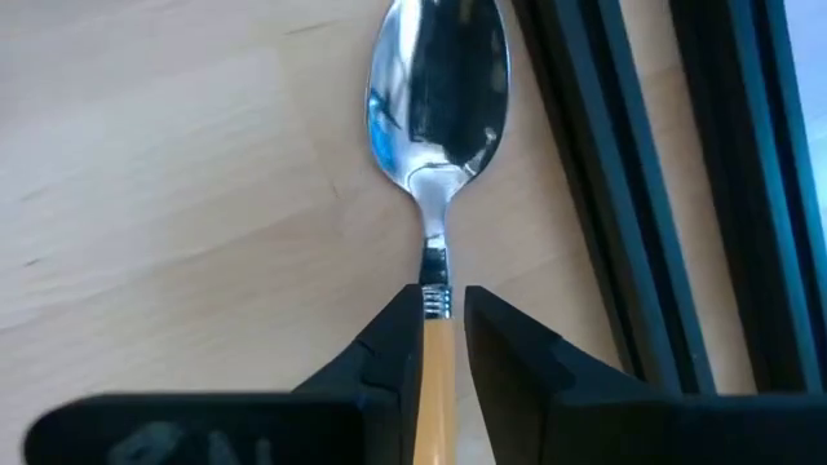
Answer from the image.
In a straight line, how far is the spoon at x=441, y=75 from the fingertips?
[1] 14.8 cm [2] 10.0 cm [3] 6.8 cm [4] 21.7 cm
[3]
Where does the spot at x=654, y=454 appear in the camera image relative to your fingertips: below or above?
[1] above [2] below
[2]
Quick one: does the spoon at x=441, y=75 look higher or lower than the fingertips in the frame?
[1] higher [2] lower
[1]
